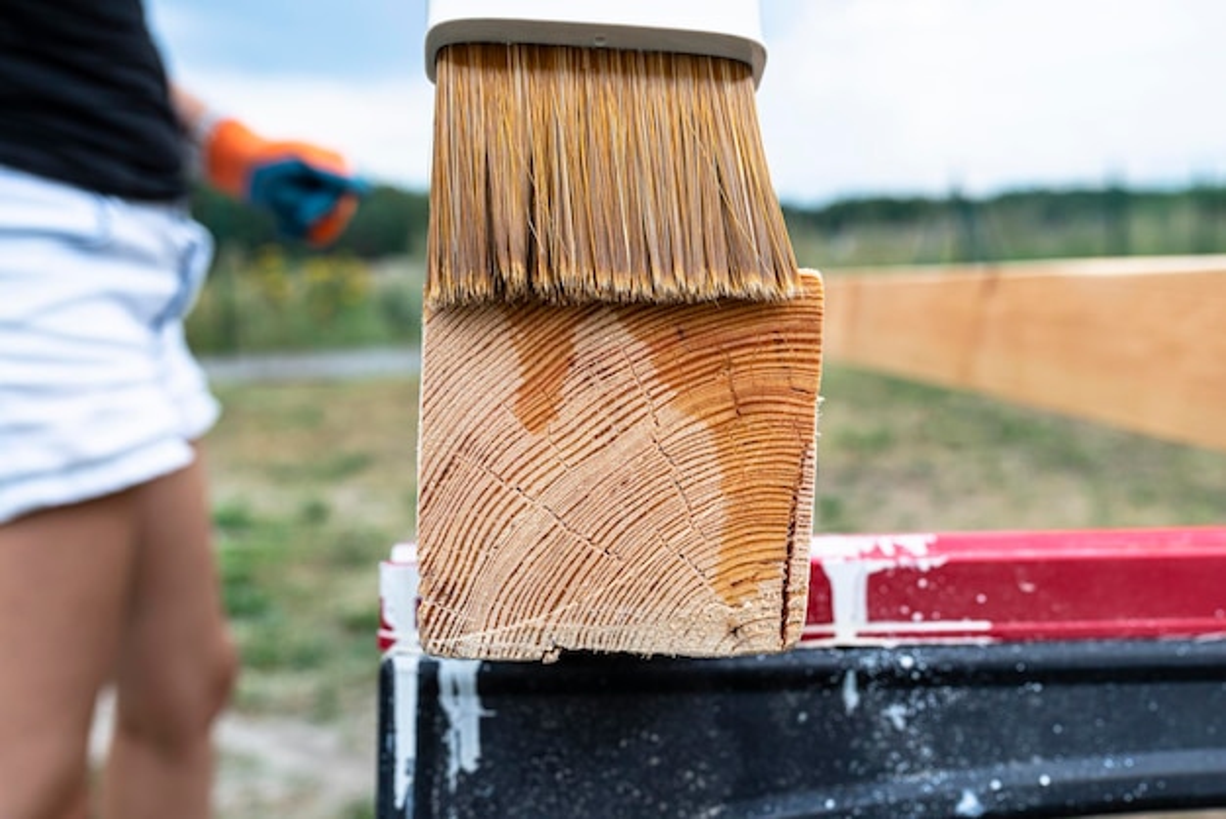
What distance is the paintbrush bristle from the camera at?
about 407 millimeters
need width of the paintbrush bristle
about 78 millimeters
